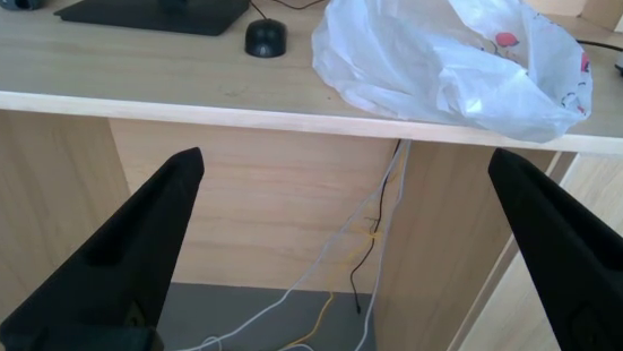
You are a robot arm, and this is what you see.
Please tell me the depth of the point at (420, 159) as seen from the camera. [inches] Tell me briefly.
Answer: From the viewpoint of this photo, the point at (420, 159) is 31.6 inches away.
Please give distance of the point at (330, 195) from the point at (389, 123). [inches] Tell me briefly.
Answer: Taking depth into account, the point at (330, 195) and the point at (389, 123) are 26.7 inches apart.
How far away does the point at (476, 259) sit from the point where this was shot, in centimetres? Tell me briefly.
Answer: From where the picture was taken, the point at (476, 259) is about 53.5 centimetres away.
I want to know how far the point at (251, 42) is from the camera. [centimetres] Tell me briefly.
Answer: Measured from the camera, the point at (251, 42) is 45.2 centimetres away.
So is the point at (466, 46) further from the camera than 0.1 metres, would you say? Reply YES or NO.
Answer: YES
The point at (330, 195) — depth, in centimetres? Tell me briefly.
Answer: Seen from the camera, the point at (330, 195) lies at a depth of 101.3 centimetres.
